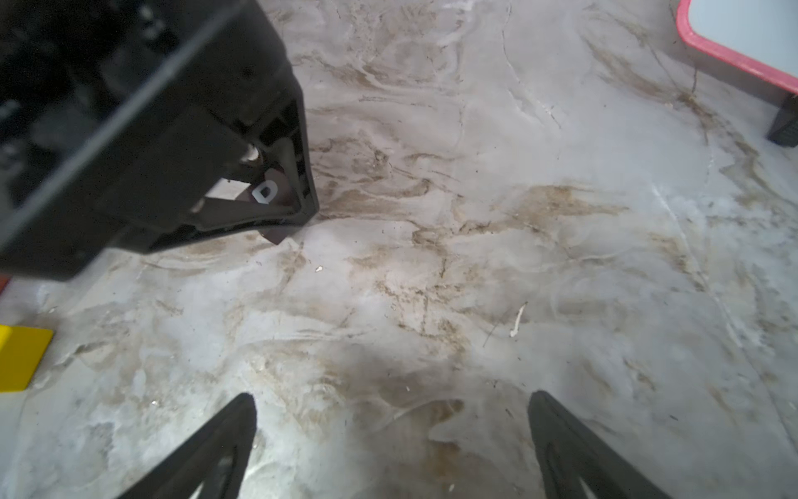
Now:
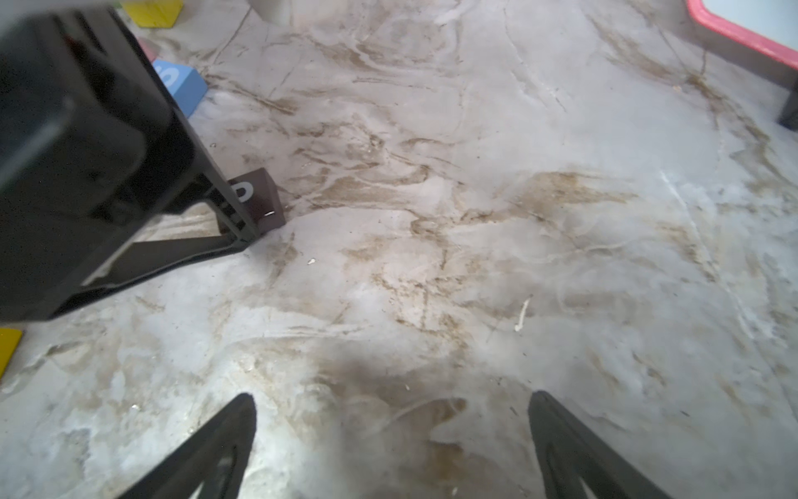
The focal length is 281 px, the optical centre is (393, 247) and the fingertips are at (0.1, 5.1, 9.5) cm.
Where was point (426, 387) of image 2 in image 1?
[425, 388]
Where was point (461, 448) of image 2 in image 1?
[458, 447]
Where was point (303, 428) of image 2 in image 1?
[310, 426]
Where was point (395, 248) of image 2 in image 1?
[397, 257]
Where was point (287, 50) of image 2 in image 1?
[298, 70]
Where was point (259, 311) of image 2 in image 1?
[269, 315]
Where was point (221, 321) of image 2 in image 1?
[234, 324]
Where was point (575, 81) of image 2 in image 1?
[570, 99]
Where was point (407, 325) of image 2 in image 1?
[408, 329]
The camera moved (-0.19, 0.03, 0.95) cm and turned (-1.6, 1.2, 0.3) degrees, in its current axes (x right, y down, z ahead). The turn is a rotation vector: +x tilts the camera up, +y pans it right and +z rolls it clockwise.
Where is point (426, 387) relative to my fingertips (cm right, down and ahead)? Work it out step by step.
Same point in image 1: (425, 388)
Lens distortion: small
With the camera's turn undone = (425, 388) rotated by (1.6, -1.2, -0.3) degrees = (419, 378)
Shift in y = 378 − 387 = -9 px, too small to triangulate
Depth ≈ 12.8 cm
Right of the camera ≈ 1.5 cm
Down from the camera ≈ 5.9 cm
Offset = (right, down, depth) − fingertips = (1.5, 5.9, 12.8) − (0.1, 5.1, 9.5) = (1.4, 0.8, 3.3) cm
Would the fingertips close on that exact spot? no
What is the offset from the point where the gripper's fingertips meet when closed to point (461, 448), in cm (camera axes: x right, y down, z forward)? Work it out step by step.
Same point in image 1: (458, 447)
Lens distortion: small
With the camera's turn undone = (458, 447) rotated by (1.6, -1.2, -0.3) degrees = (452, 434)
Shift in y = 434 − 448 = -14 px
Pixels from centre = 434 − 247 = 187 px
Depth = (focal length × move down − pixels from centre × move ahead) ÷ shift = (281 × 0.03 − 187 × 0.95) ÷ (-14) = (8.43 − 177.65) ÷ (-14) = -169.22 ÷ (-14) = 12.1 cm
Right of the camera ≈ 2.9 cm
Down from the camera ≈ 8.1 cm
Offset = (right, down, depth) − fingertips = (2.9, 8.1, 12.1) − (0.1, 5.1, 9.5) = (2.8, 3.0, 2.6) cm
Would the fingertips close on that exact spot? no
